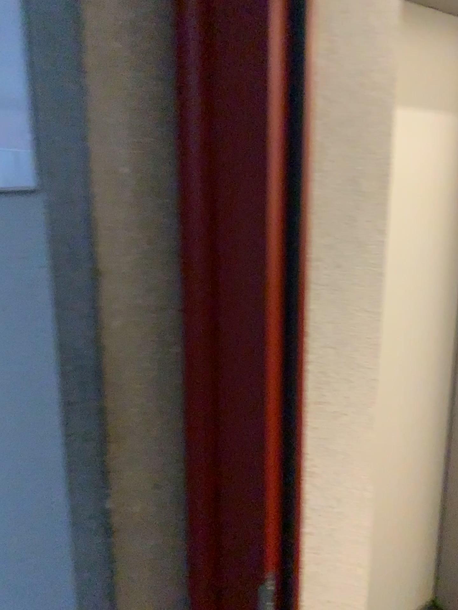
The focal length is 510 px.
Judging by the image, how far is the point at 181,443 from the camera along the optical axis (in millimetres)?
537

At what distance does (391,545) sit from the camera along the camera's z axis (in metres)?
1.65

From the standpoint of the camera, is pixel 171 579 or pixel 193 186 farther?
pixel 171 579

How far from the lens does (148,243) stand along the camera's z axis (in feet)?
1.48

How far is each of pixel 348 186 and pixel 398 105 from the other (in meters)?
0.86

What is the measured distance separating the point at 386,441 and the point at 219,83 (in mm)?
1357

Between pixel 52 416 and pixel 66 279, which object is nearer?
pixel 66 279

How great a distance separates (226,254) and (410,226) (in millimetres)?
1198

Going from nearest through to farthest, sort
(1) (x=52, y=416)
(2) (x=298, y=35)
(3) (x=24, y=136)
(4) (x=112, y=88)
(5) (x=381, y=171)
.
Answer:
1. (4) (x=112, y=88)
2. (2) (x=298, y=35)
3. (3) (x=24, y=136)
4. (1) (x=52, y=416)
5. (5) (x=381, y=171)

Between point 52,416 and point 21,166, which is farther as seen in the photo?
point 52,416

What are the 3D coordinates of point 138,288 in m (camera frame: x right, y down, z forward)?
(-0.08, -0.01, 0.46)

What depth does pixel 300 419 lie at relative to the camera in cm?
53

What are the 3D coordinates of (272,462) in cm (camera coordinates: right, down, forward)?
(5, 17, 54)

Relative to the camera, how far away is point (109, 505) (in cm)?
52

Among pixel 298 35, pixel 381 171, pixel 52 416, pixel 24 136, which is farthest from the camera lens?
pixel 381 171

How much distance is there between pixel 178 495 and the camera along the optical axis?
0.54m

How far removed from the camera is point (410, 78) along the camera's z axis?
4.61ft

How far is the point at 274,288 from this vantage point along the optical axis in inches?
19.8

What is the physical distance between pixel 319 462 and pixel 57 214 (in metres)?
0.49

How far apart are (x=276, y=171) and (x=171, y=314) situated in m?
0.17

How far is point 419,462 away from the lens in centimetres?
174

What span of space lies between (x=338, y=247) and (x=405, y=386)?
1115 millimetres

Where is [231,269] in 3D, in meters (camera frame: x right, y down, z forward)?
(0.00, -0.03, 0.49)
